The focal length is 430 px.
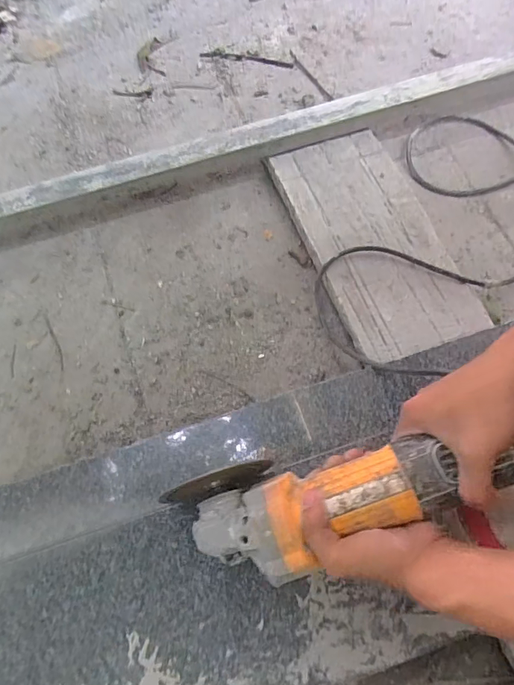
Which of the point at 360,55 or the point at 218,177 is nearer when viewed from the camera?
the point at 218,177

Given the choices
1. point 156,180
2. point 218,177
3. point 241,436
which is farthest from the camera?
point 218,177

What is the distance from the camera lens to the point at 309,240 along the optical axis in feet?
1.725

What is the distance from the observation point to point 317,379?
1.610ft

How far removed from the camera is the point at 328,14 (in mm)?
731

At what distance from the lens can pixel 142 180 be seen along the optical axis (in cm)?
54.1

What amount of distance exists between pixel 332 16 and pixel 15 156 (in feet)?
1.857

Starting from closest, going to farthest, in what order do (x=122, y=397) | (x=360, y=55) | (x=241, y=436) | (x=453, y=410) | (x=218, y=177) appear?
(x=453, y=410), (x=241, y=436), (x=122, y=397), (x=218, y=177), (x=360, y=55)

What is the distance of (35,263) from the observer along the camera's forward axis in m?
0.564

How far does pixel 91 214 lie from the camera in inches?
23.23

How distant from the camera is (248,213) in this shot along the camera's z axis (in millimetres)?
585

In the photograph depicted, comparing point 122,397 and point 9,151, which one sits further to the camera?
point 9,151

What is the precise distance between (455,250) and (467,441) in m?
0.346

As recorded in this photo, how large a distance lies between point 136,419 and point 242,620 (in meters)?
0.227

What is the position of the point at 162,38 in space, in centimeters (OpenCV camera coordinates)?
(-16.2, -51.8, 72.9)

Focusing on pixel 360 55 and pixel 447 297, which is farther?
pixel 360 55

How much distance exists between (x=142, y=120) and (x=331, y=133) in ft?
0.959

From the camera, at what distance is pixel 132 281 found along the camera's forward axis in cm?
54.8

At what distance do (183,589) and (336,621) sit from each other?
5.23 inches

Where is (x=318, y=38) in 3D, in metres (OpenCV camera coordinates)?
(0.102, -0.500, 0.707)

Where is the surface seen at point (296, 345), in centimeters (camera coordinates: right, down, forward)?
(4.7, 0.4, 51.0)

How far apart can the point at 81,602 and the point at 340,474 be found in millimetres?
254

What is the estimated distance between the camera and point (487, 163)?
1.987 feet
